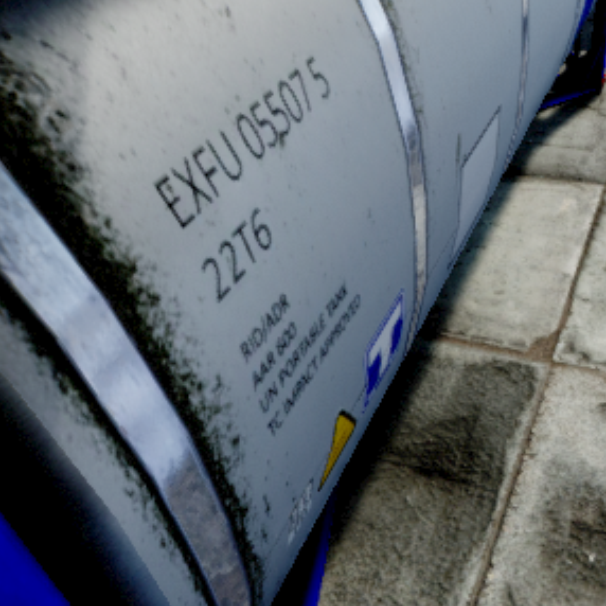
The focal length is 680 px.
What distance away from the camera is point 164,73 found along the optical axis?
134 centimetres

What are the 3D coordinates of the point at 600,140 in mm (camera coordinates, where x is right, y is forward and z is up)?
(2573, 5703, 1388)

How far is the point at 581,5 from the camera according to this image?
4.67m

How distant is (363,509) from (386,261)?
158 centimetres

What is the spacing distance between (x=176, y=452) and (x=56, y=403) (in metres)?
0.29

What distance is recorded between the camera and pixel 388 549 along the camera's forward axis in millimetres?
3024

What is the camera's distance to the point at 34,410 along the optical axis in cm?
106

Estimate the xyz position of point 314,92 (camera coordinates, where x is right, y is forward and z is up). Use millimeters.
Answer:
(34, 1693, 517)

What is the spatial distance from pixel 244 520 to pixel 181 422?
0.39 meters

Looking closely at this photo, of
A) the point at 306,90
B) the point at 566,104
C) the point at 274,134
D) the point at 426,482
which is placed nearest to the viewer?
the point at 274,134

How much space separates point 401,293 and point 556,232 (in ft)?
9.53

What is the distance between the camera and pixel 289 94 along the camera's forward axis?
5.30ft

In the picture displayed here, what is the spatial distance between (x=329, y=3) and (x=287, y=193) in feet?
1.89

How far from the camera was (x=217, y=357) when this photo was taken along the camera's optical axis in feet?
4.58

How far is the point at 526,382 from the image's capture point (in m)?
3.68

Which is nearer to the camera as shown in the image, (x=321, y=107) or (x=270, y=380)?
(x=270, y=380)

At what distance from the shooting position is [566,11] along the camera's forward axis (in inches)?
164

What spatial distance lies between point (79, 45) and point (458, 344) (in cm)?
317

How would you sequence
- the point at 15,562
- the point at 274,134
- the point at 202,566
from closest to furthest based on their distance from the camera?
1. the point at 15,562
2. the point at 202,566
3. the point at 274,134

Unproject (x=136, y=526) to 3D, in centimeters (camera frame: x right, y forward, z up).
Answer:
(-30, 123, -40)

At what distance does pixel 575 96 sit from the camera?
6.04 meters

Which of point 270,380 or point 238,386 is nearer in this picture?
point 238,386

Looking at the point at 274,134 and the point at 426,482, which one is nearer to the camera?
the point at 274,134
